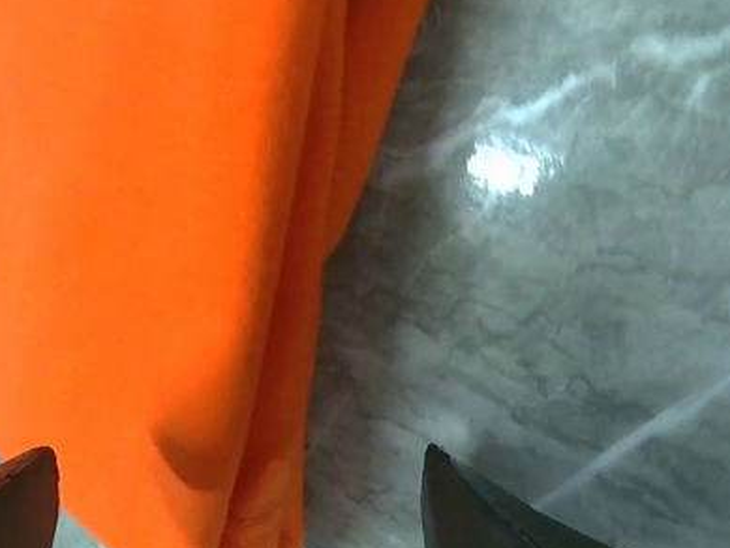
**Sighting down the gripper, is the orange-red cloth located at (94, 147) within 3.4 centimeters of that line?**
No.

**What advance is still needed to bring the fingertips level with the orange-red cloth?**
4.0 centimeters.

